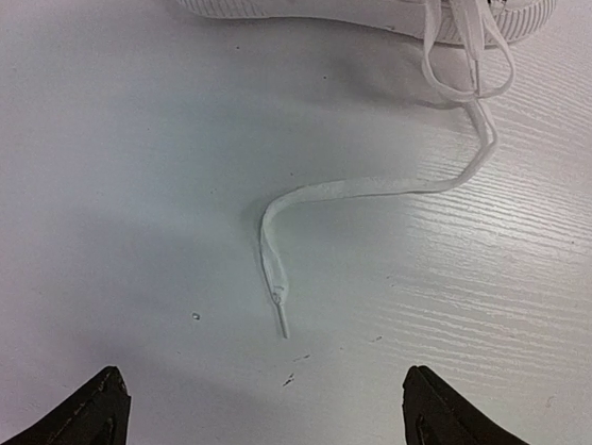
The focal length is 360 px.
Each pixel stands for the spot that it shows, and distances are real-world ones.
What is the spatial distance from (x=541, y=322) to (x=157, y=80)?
0.273 m

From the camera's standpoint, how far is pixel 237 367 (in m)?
0.190

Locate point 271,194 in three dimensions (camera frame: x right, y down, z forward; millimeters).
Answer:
(-13, -15, 192)

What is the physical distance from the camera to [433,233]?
182 millimetres

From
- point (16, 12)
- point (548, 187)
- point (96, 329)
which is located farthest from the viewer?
point (16, 12)

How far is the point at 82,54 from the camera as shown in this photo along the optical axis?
0.696ft

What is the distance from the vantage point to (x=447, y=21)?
0.164 meters

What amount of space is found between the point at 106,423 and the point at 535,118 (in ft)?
0.802

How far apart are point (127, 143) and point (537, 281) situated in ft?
0.843

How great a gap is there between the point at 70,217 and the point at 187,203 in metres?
0.087

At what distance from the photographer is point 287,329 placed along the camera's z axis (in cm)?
18.8

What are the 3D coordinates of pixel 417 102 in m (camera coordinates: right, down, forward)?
(0.068, -0.065, 0.186)

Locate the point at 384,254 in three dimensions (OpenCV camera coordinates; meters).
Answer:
(0.046, 0.017, 0.184)

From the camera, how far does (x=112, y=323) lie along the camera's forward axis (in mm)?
199

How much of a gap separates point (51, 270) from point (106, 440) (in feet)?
0.574

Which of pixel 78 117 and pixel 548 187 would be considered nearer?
pixel 548 187

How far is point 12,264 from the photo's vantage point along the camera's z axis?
0.693 feet

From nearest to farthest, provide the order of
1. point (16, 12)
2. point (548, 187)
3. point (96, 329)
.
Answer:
point (548, 187), point (96, 329), point (16, 12)

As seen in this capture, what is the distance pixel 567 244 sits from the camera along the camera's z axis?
172 mm

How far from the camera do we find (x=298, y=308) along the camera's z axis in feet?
0.617

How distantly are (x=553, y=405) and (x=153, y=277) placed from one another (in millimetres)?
258

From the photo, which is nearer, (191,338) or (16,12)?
(191,338)
